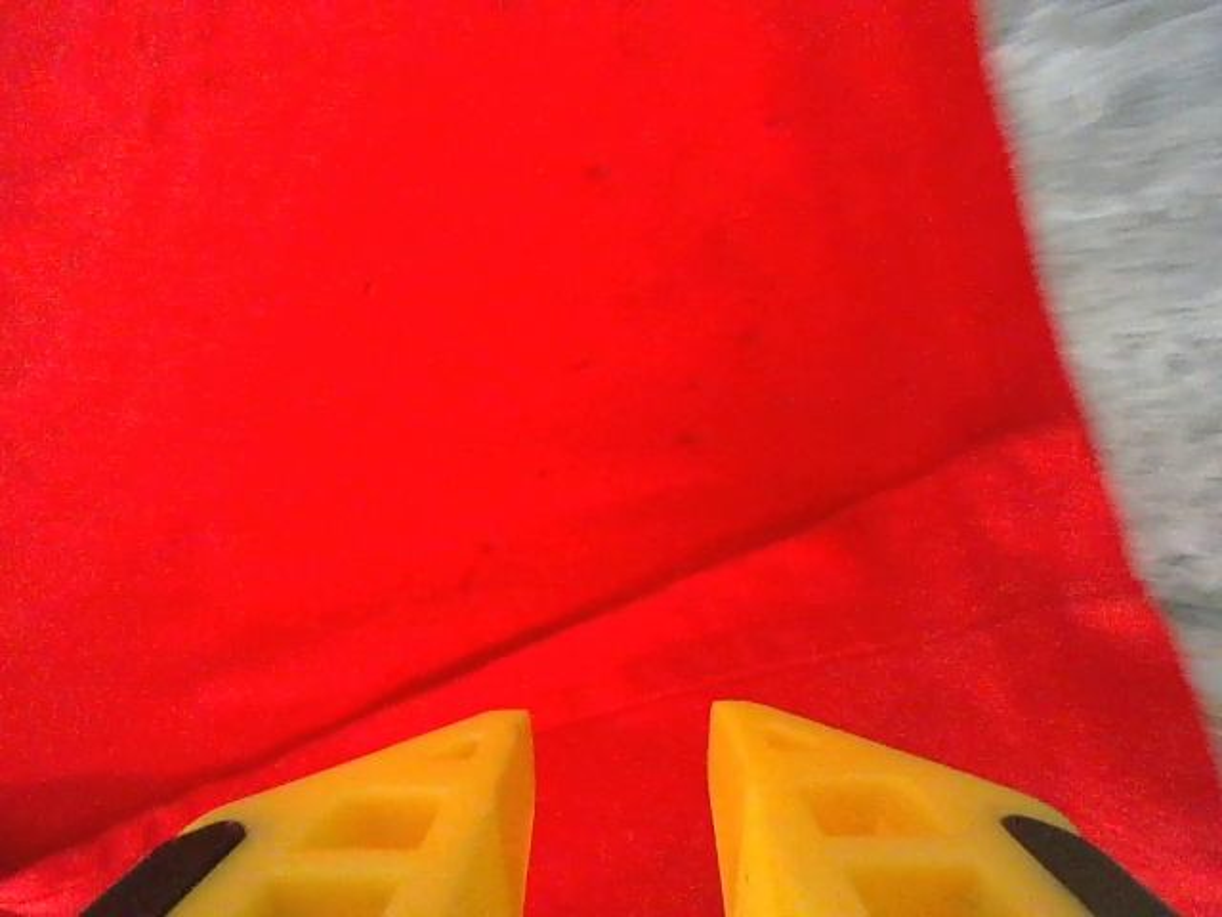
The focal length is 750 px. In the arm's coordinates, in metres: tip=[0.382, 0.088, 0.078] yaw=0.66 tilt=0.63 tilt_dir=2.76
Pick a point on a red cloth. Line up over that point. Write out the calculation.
Red cloth: pixel (579, 363)
Going straight down, the gripper lands at: (724, 659)
Error right in the picture ≈ -0.029 m
Error up in the picture ≈ 0.063 m
Picture right, in the arm's axes = (cos(yaw), sin(yaw)) = (cos(0.66), sin(0.66)) = (0.790, 0.613)
Picture up, in the arm's axes = (-sin(yaw), cos(yaw)) = (-0.613, 0.790)
Move = error right * picture right + error up * picture up = -0.029 * (0.790, 0.613) + 0.063 * (-0.613, 0.790) = (-0.062, 0.032) m
New position = tip + move = (0.382, 0.088) + (-0.062, 0.032) = (0.320, 0.120) m
Length of the move = sqrt((-0.062)^2 + 0.032^2) = 0.070 m
Lined up before the move (within 0.02 m)? 0.070 >= 0.02, so no
